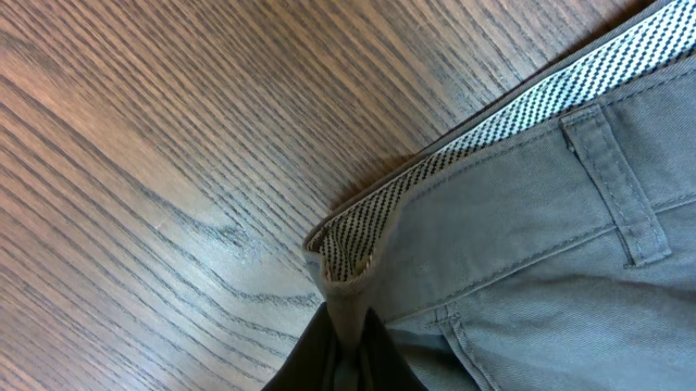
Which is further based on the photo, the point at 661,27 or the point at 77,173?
the point at 77,173

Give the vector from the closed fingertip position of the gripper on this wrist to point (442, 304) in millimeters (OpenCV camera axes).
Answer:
(34, 5, 32)

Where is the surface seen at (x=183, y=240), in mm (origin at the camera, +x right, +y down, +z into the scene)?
(-62, 16, 131)

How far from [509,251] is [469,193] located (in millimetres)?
25

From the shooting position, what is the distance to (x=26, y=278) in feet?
0.458

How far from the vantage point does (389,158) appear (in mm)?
118

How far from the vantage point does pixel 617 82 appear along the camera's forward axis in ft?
0.344

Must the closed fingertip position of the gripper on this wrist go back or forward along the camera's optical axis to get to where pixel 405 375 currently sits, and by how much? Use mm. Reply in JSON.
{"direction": "back", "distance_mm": 36}

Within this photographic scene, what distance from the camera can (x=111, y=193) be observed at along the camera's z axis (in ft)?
0.420

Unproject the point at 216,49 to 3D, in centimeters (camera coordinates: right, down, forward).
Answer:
(-4.2, -4.7, 11.3)

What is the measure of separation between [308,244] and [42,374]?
0.441ft

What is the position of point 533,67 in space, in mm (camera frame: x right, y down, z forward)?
(56, -39, 107)

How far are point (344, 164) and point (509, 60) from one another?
0.199 feet

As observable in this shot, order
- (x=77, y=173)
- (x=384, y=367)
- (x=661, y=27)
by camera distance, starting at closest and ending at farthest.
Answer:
(x=384, y=367) → (x=661, y=27) → (x=77, y=173)

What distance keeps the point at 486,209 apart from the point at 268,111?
8.0cm

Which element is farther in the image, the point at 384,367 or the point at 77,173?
the point at 77,173

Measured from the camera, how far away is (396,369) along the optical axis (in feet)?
0.197

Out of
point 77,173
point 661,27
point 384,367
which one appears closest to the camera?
point 384,367

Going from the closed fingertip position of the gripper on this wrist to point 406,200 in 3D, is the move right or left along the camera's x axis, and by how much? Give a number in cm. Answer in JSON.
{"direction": "right", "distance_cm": 2.0}

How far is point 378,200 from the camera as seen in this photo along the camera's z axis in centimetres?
12.0

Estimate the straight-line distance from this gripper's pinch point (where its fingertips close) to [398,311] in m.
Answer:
0.039

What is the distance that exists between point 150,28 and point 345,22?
0.063 metres

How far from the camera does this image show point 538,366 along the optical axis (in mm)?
132

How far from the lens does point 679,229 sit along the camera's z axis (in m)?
0.114

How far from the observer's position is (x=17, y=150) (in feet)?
0.413

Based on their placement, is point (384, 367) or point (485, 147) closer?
point (384, 367)

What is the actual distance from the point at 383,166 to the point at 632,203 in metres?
0.081
